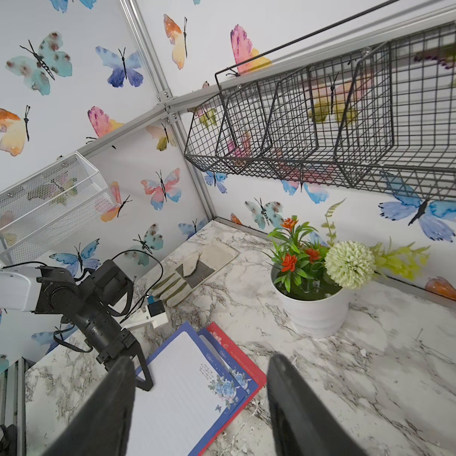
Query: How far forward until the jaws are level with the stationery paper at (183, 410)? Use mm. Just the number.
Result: 202
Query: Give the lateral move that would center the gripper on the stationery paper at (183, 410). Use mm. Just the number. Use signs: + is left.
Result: +21
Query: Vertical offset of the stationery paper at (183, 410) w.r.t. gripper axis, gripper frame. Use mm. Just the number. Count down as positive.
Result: +379
